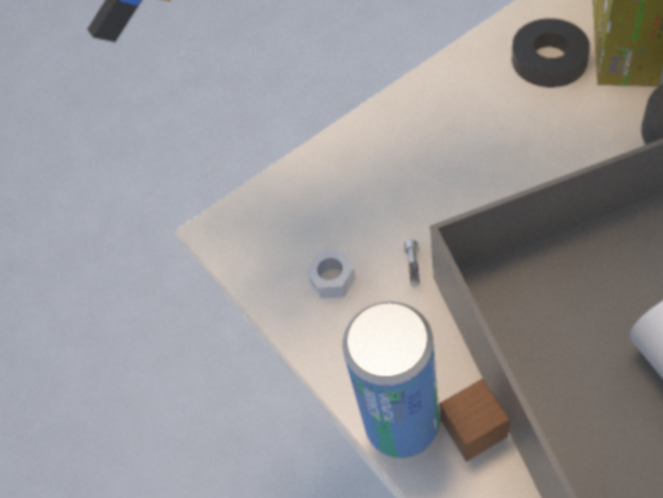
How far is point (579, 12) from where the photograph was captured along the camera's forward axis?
2.599ft

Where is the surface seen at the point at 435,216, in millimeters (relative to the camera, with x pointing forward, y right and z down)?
(689, 85, -26)

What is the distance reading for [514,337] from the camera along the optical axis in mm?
620

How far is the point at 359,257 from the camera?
0.68 m

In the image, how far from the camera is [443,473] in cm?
57.8

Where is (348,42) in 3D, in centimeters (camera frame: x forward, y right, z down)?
(165.6, 3.4, -40.8)

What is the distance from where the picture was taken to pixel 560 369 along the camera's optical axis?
0.60 m

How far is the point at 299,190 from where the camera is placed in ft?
2.37

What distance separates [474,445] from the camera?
22.02 inches

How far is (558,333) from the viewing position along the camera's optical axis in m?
0.62

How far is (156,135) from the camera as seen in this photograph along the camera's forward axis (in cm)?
158.7

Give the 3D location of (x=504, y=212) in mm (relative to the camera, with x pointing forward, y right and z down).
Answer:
(609, 127, -26)
